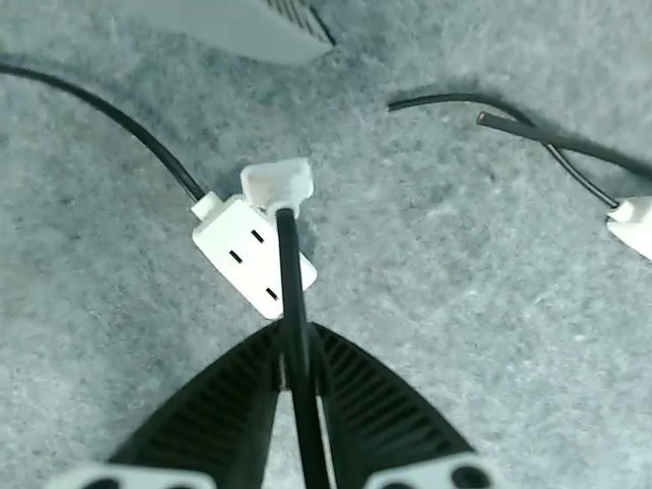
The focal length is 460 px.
<question>From the camera, how far is the outlet block @ <239, 256>? Answer in cm. Digits only.</question>
<answer>18.5</answer>
<question>From the camera, how far is the spot at <391, 164>? Answer in cm. Digits only.</question>
<answer>20.8</answer>
<question>From the camera, how far is the spot at <281, 429>? Answer in cm. Digits only.</question>
<answer>22.3</answer>
